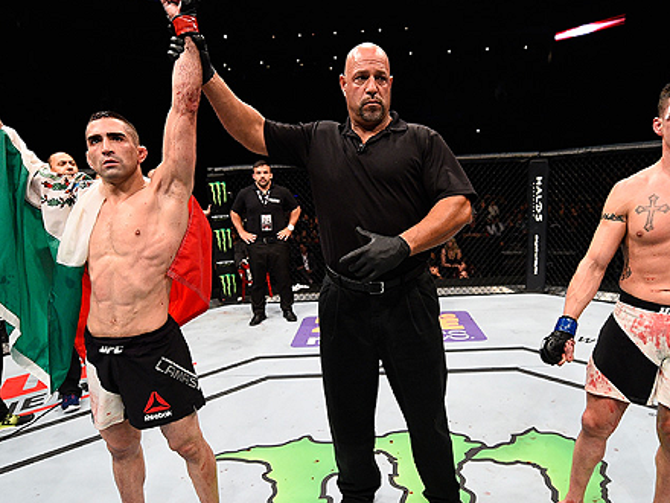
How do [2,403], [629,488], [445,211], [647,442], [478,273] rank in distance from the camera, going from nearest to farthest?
[445,211] → [629,488] → [647,442] → [2,403] → [478,273]

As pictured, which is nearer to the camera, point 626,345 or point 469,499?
point 626,345

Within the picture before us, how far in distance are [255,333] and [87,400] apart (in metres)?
1.67

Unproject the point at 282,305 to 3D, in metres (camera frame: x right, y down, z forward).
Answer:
(-0.59, 0.65, 5.35)

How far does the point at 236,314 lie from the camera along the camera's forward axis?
578cm

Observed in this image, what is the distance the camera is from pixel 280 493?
2.18 meters

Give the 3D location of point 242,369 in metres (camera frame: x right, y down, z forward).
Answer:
(-0.75, 1.00, 3.84)

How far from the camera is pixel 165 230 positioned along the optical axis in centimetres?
176

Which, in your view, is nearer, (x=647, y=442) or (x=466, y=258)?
(x=647, y=442)

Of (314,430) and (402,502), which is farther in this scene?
(314,430)

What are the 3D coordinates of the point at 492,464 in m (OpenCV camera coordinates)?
(0.85, 1.13, 2.22)

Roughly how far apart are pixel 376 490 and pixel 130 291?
4.50 ft

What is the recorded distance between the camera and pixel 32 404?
3509mm

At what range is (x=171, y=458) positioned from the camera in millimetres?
2565

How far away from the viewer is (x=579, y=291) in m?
1.60

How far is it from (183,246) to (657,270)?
1.94 meters

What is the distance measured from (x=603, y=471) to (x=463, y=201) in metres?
1.68

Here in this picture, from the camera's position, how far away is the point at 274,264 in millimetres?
5310

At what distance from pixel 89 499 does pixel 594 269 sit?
2581mm

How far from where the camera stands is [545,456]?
224cm

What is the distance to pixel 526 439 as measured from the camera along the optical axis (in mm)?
2414

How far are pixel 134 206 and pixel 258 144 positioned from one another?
52cm

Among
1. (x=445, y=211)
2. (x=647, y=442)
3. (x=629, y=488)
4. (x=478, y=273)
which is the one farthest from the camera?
(x=478, y=273)
